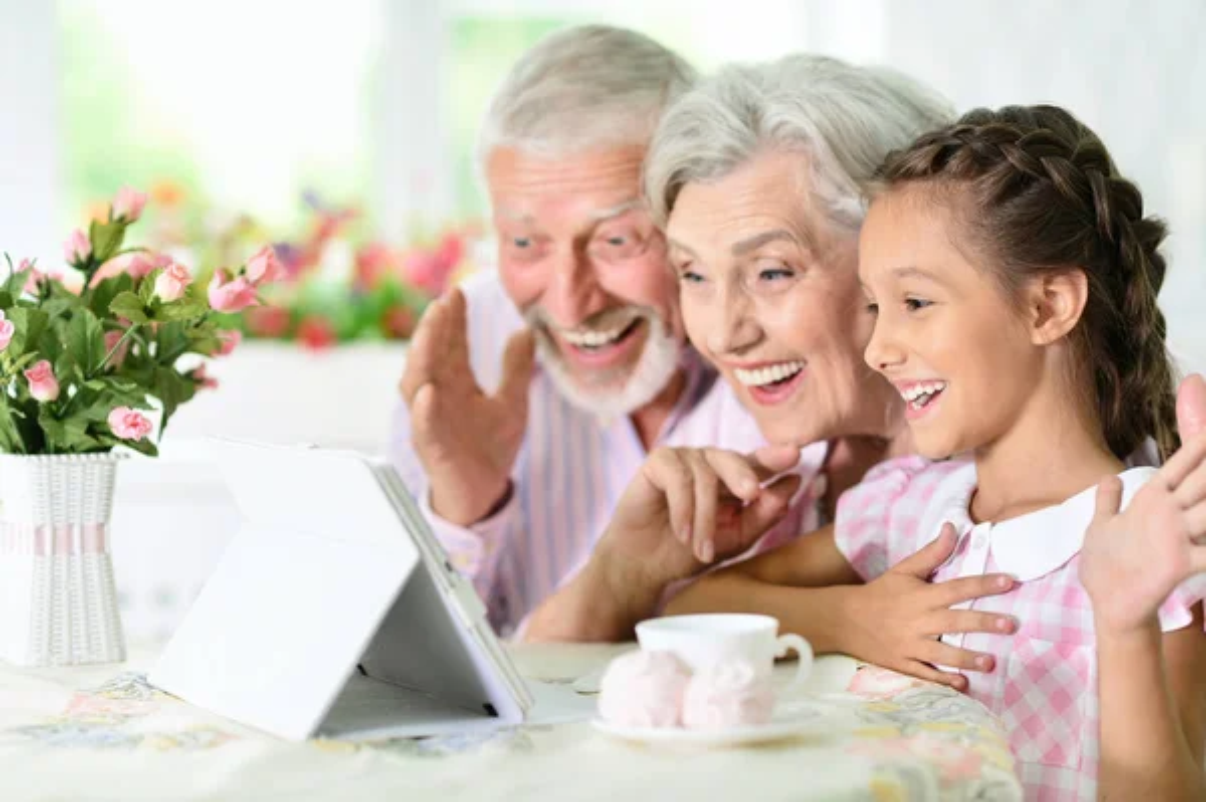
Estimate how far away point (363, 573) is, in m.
1.720
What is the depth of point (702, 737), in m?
1.597
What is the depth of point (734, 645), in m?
1.628
